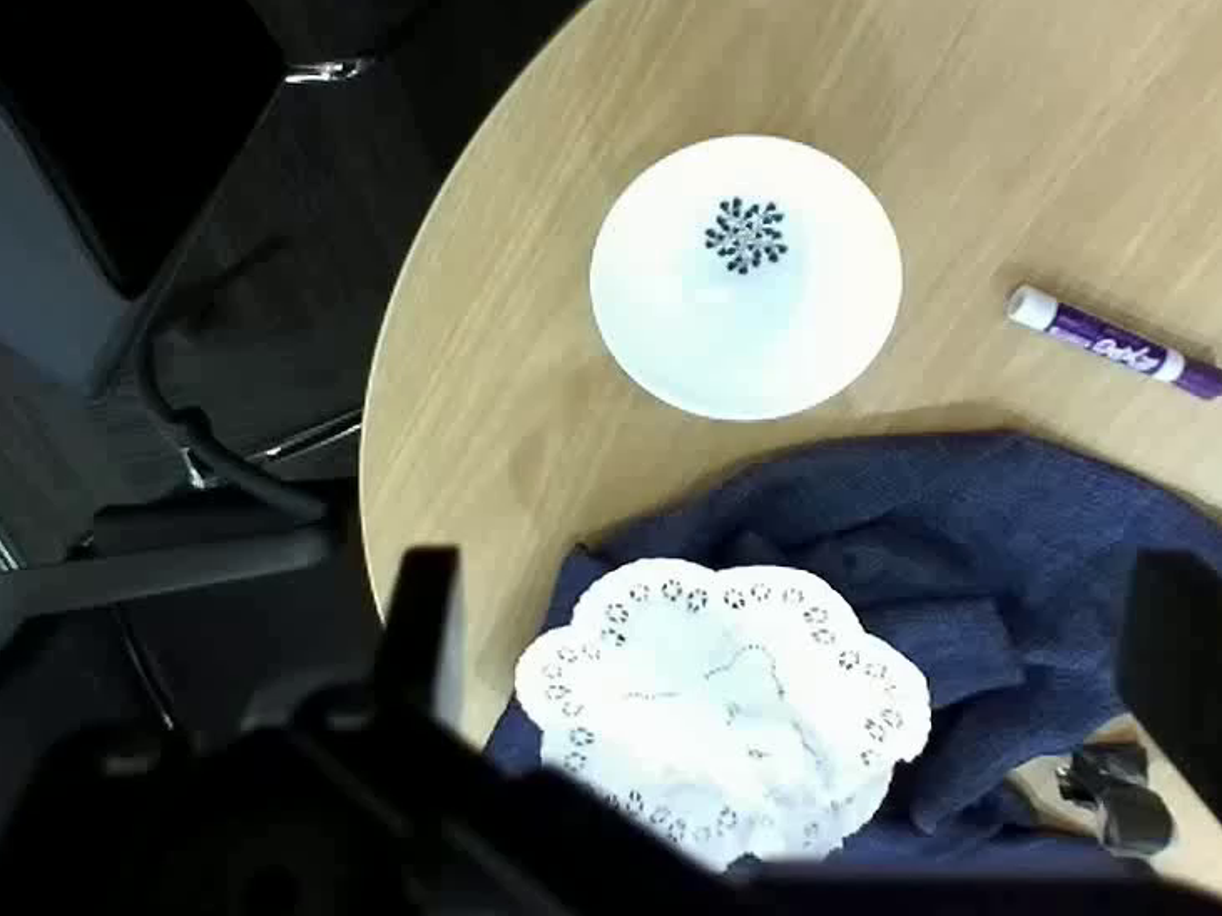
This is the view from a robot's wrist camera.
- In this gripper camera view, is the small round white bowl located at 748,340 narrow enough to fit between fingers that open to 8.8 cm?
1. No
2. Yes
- 1.
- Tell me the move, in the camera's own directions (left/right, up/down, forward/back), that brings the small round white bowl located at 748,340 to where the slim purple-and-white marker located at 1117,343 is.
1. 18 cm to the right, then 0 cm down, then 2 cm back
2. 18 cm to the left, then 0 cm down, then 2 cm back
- 1.
